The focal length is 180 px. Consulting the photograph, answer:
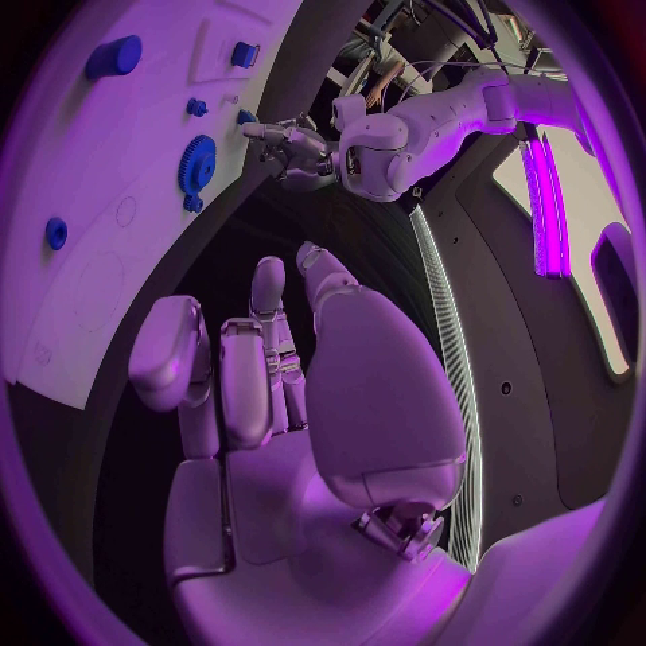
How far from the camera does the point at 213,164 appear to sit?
163 mm

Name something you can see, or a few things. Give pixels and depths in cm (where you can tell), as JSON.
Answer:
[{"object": "blue gear", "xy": [197, 160], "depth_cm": 14.1}, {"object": "blue cylinder", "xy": [112, 57]}, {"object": "white task board", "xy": [81, 269]}, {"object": "small blue round knob", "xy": [54, 233]}]

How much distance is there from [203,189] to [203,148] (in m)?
0.067

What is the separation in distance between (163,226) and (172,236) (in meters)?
0.027

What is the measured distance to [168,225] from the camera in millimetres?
160

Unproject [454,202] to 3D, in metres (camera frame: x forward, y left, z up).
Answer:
(1.382, -1.389, 0.983)

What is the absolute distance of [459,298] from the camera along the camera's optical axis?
3.453ft

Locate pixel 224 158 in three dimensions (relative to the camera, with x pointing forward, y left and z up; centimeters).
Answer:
(20.3, 13.8, 19.4)

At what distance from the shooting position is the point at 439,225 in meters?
1.456

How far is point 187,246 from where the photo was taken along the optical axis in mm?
239

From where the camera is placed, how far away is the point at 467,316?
95.8 cm

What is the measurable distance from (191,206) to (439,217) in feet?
6.779

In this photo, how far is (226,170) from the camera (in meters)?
0.229

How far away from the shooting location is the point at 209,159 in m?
0.152
